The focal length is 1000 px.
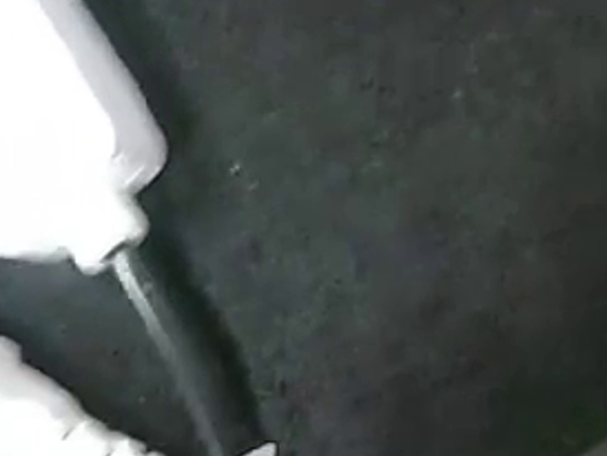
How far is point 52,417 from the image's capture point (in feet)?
0.486

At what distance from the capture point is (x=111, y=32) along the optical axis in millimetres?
164

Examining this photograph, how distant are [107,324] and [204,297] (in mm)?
18

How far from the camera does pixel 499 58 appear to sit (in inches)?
5.49

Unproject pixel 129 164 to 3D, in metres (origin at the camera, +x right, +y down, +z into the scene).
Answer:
(-0.025, -0.009, 0.149)

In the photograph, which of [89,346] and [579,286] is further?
[89,346]

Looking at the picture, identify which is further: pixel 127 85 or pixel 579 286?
pixel 127 85

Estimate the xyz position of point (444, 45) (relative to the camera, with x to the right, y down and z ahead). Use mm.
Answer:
(20, -25, 143)

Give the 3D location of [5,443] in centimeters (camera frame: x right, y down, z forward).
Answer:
(-4.3, 3.1, 14.6)

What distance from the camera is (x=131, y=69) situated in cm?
16.2

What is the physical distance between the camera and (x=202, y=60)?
15.7 centimetres

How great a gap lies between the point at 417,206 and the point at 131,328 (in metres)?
0.050

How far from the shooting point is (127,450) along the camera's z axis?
146mm

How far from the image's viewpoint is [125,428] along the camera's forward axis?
0.521 ft

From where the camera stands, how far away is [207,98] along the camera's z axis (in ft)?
0.514

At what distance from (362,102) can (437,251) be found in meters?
0.024

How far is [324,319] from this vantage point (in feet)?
0.482

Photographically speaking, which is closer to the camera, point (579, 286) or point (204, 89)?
point (579, 286)

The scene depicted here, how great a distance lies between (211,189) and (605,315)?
0.062m

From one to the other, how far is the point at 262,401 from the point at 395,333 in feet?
0.077

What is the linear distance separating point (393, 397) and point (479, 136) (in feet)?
0.127
